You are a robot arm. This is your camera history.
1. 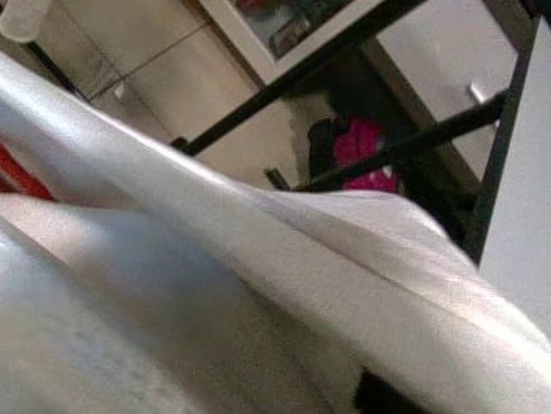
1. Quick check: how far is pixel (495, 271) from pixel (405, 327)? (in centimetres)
Approx. 28.9 cm
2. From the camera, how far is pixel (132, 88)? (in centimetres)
Approx. 106.2 cm
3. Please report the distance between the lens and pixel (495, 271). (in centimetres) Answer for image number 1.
Approx. 35.1 cm
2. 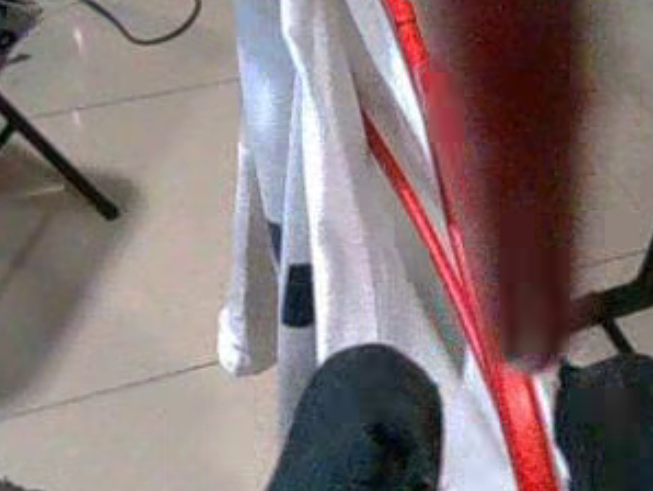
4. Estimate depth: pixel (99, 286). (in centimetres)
Approx. 116.0 cm
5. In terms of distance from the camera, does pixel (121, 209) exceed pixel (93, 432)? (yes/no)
Yes
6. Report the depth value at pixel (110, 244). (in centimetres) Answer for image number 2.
Approx. 121.3 cm
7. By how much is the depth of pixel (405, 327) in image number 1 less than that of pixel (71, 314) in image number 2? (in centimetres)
104.4 cm
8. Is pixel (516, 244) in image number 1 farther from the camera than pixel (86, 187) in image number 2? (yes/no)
No
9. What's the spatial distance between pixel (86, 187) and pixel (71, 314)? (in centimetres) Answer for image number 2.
Approx. 21.2 cm
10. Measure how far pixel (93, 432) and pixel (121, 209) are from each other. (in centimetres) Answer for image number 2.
Approx. 35.5 cm
